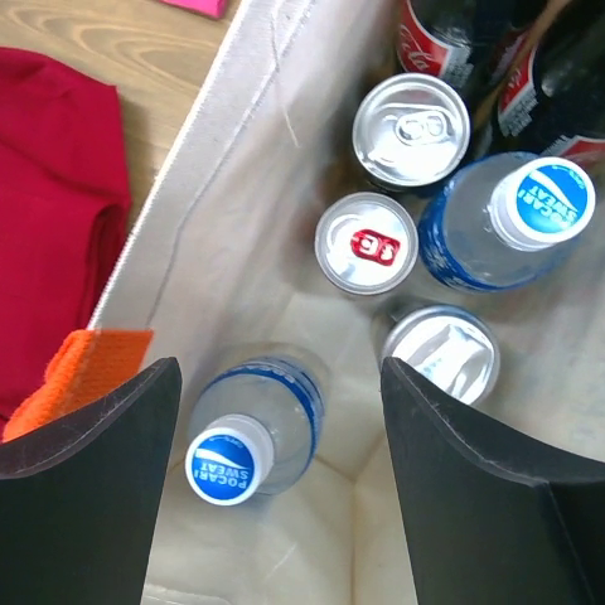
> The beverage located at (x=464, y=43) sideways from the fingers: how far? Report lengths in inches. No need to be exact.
right: 3
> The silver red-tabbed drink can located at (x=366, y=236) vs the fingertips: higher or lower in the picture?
higher
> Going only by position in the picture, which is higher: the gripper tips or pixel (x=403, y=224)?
pixel (x=403, y=224)
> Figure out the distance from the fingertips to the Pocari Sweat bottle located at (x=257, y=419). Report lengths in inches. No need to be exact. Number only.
3
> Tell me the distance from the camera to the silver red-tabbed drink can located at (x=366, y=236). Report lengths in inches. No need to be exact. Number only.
10
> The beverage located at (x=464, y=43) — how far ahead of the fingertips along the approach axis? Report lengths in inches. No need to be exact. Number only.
6
